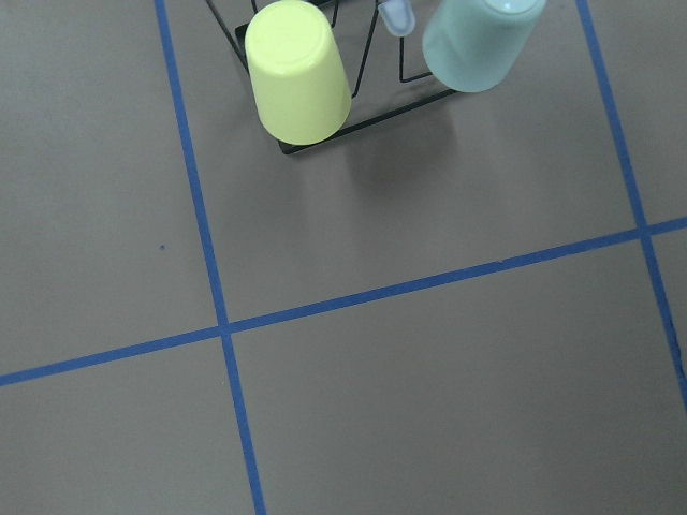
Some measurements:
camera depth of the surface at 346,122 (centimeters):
48.0
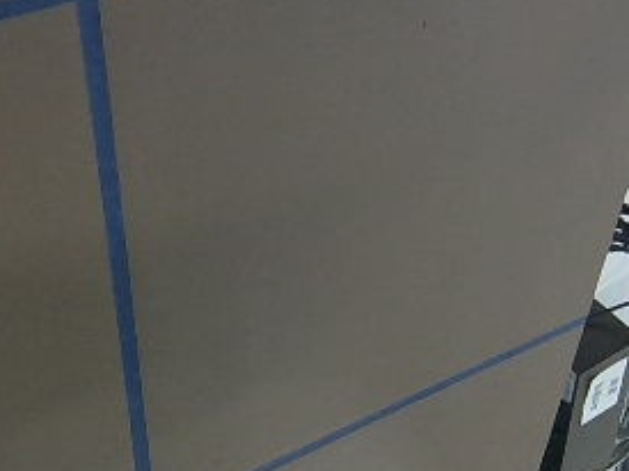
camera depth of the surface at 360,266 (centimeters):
65.9
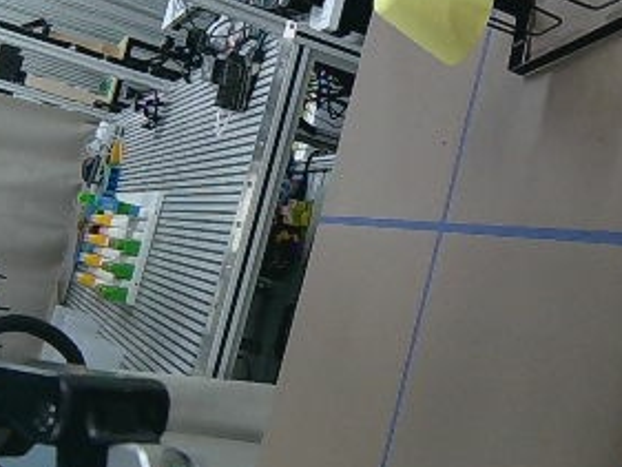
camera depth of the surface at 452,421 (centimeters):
91.1
